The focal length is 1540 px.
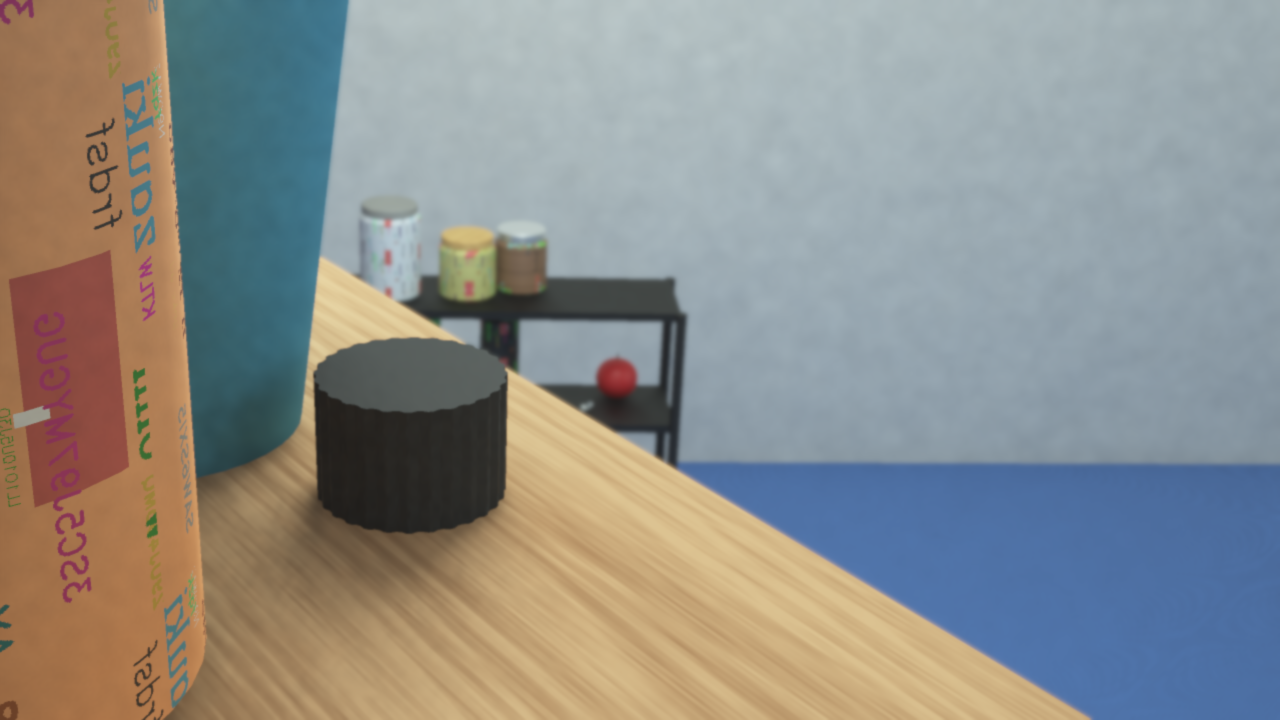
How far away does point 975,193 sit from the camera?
3.338 m

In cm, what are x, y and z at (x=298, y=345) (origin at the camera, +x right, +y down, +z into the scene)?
(-7.0, -0.3, 31.5)

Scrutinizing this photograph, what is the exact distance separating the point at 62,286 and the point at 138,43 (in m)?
0.032

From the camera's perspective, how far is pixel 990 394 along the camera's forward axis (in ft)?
11.582

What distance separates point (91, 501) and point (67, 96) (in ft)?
0.173

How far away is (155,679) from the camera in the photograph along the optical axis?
0.219 meters

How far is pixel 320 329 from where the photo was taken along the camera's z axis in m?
0.381

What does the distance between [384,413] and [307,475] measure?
38 mm

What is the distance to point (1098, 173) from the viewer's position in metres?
3.346

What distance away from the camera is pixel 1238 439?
363.7 cm

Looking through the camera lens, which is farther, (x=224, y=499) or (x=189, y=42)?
(x=224, y=499)

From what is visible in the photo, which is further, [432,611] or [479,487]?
[479,487]

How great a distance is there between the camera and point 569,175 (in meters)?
3.239

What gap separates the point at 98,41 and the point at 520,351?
10.516 ft

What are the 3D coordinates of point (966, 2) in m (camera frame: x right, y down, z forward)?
(0.674, -0.738, 3.175)

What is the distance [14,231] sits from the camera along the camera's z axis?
180mm

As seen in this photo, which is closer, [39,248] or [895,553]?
[39,248]
